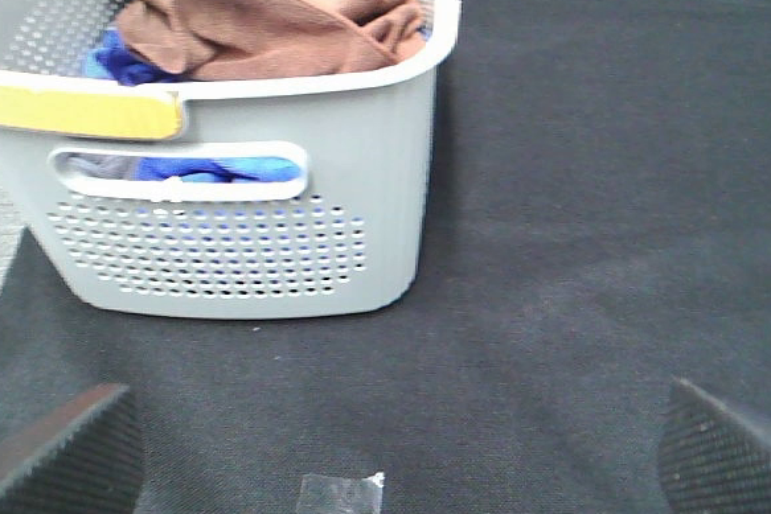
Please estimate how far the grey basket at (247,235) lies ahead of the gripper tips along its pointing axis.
Around 9.3 in
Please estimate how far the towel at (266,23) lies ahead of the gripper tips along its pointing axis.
Around 15.4 in
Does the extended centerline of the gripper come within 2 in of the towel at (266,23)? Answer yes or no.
No
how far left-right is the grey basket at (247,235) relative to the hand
Left: 3.2 in
